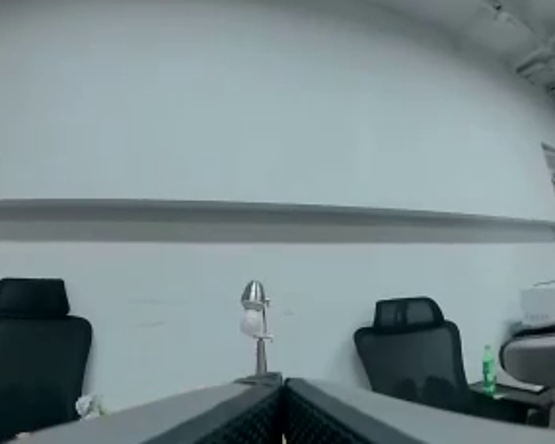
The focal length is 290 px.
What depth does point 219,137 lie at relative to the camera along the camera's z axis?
4.228 feet

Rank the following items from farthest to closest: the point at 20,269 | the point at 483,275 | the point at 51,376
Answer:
the point at 483,275 → the point at 20,269 → the point at 51,376

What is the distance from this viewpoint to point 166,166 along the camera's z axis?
1.192 meters

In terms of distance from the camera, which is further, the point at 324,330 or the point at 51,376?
the point at 324,330

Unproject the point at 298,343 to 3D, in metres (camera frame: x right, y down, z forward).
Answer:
(0.099, 0.568, 1.297)

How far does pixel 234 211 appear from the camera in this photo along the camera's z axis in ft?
4.491

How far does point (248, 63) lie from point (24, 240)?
137.3 centimetres

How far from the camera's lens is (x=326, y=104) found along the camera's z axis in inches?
59.15

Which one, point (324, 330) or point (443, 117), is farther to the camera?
point (443, 117)

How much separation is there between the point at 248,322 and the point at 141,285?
0.769 m

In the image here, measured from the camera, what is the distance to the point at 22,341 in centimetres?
88.6

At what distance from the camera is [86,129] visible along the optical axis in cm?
113.4

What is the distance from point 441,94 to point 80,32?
88.00 inches

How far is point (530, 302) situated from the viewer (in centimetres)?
147.6

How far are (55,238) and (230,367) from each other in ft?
3.167

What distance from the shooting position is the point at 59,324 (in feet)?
3.234

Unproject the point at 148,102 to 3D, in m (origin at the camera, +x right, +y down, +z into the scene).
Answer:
(-0.582, -0.550, 1.241)

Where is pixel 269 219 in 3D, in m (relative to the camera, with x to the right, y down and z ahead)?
(-0.038, -0.015, 1.410)

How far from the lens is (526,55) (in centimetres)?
218.8

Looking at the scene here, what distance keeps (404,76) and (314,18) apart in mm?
687

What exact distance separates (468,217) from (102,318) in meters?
2.081

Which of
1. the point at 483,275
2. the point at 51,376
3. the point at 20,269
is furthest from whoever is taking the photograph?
the point at 483,275

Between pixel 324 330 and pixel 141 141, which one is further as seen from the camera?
pixel 324 330
